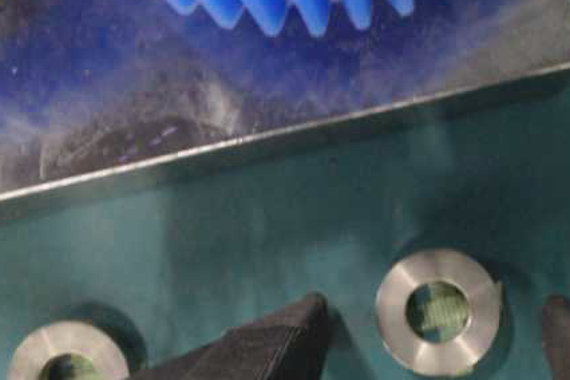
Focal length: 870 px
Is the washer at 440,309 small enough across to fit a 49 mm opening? Yes.
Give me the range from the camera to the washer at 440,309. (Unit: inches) That's 6.9 in.
